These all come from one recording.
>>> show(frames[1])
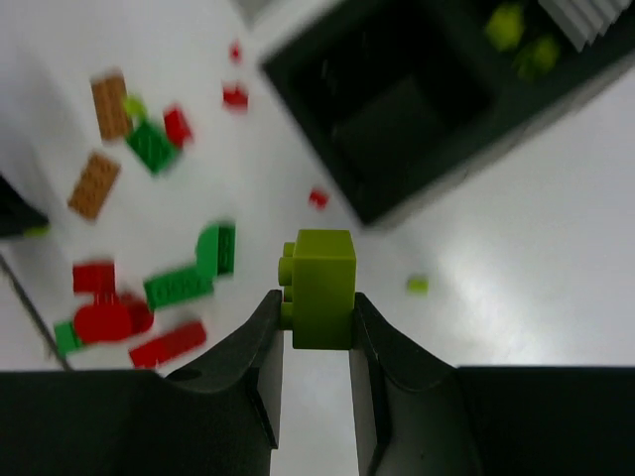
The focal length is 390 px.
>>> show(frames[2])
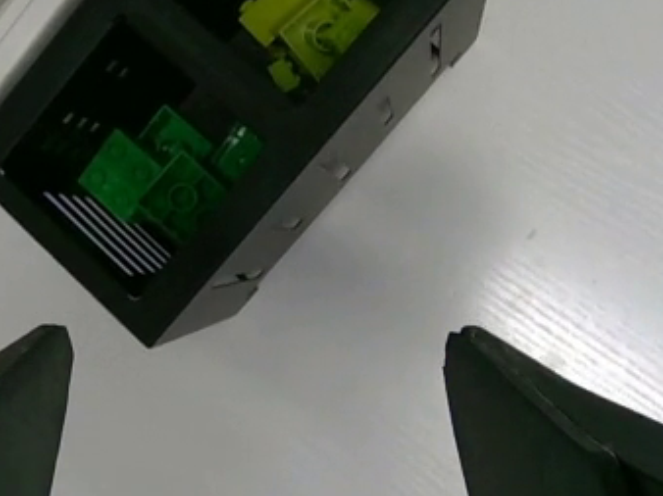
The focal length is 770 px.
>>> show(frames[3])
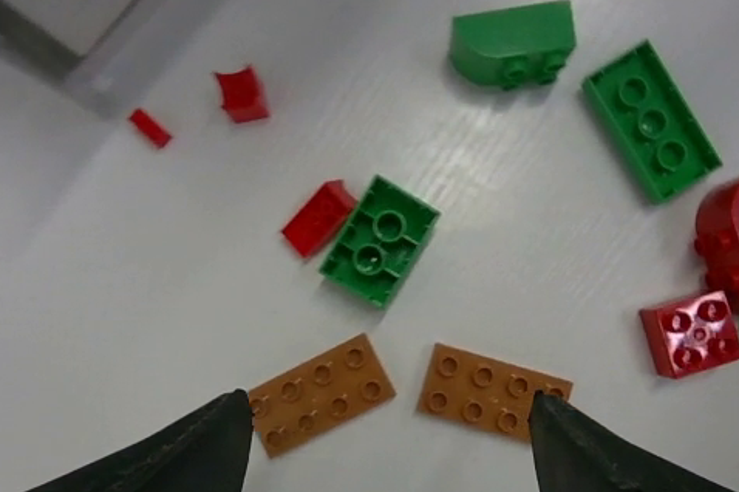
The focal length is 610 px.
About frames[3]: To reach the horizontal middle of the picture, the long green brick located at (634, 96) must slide left.
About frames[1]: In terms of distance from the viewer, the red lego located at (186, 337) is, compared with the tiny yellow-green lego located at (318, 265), farther.
